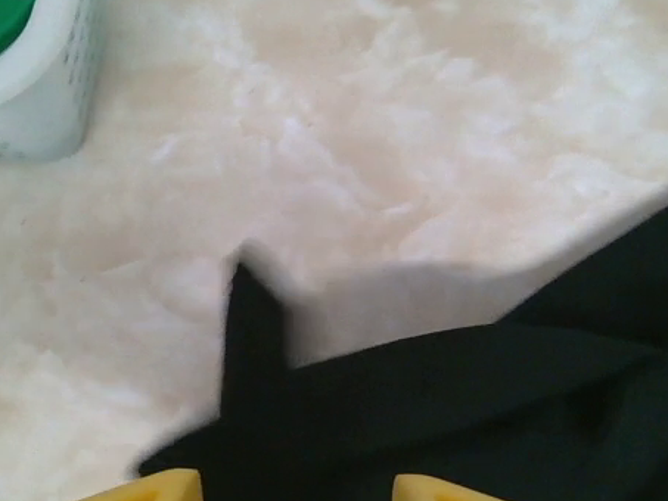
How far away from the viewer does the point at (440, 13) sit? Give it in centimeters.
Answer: Around 31.9 cm
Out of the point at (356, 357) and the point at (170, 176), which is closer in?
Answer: The point at (356, 357)
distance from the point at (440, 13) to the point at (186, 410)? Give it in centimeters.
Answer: Around 24.0 cm
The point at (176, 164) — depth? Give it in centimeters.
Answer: Around 28.2 cm
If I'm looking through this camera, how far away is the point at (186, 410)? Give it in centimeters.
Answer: Around 24.0 cm
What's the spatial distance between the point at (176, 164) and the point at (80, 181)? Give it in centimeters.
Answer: Around 4.7 cm
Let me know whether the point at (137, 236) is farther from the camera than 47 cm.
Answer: No
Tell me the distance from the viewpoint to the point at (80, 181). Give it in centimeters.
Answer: Around 27.7 cm
